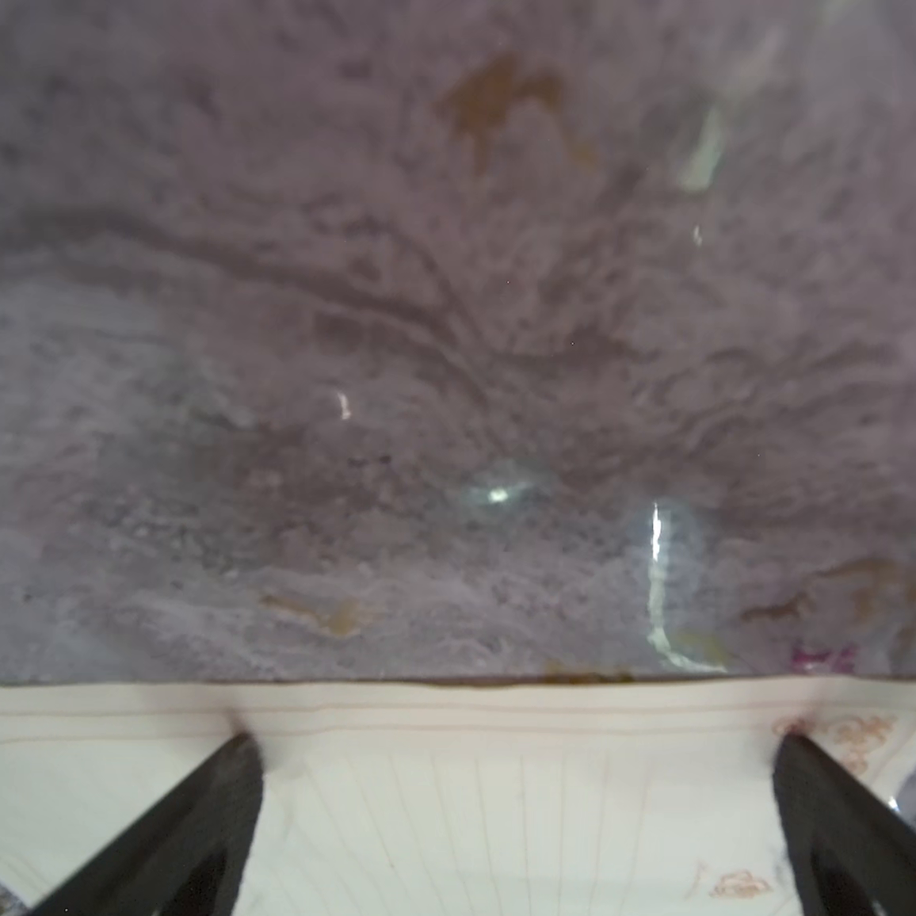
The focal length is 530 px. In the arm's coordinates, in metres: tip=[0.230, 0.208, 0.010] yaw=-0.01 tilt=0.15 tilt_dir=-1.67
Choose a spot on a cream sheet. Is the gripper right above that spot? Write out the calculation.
Cream sheet: at (472, 817)
Where the gripper would land: (516, 752)
Offset right in the image ~ -0.009 m
Offset up in the image ~ -0.028 m
Image right, in the arm's axes = (cos(yaw), sin(yaw)) = (cos(-0.01), sin(-0.01)) = (1.000, -0.010)
Image up, in the arm's axes = (-sin(yaw), cos(yaw)) = (0.010, 1.000)
Move = offset right * image right + offset up * image up = -0.009 * (1.000, -0.010) + (-0.028) * (0.010, 1.000) = (-0.009, -0.028) m
New position = tip + move = (0.230, 0.208) + (-0.009, -0.028) = (0.221, 0.180) m
Length of the move = sqrt((-0.009)**2 + (-0.028)**2) = 0.029 m
Lined up (within 0.02 m)? 0.029 >= 0.02, so no
